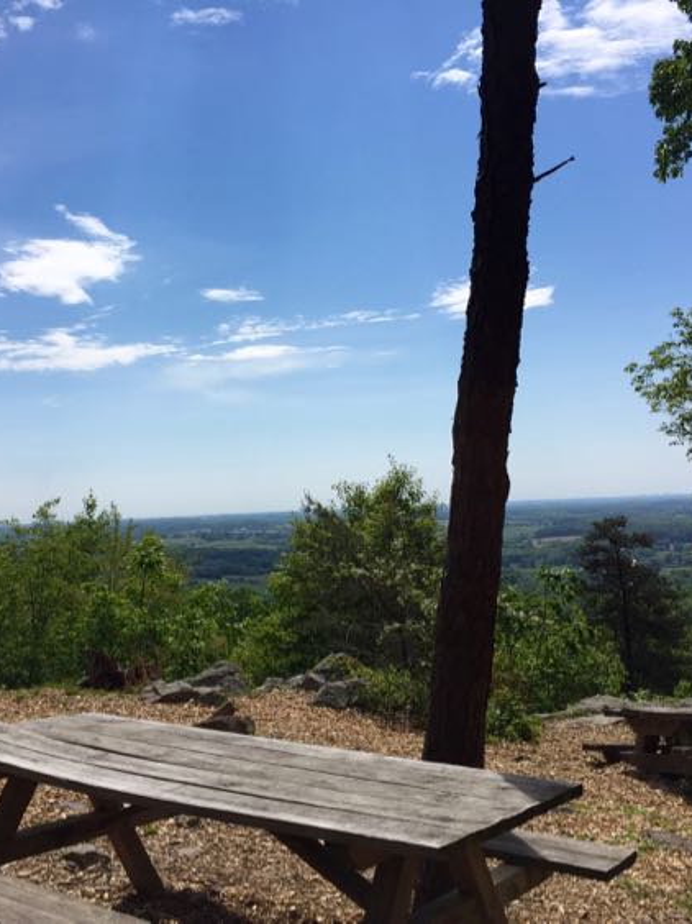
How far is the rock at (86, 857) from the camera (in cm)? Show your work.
Edges: (63, 862), (105, 852)
Actual size ≈ 25.5 cm
Size in the image = √((105 - 63)² + (862 - 852)²) = 43 px
Focal length ≈ 820 px
Distance = focal length · actual size / size in the image = 820 · 25.5 / 43 = 486.3 cm
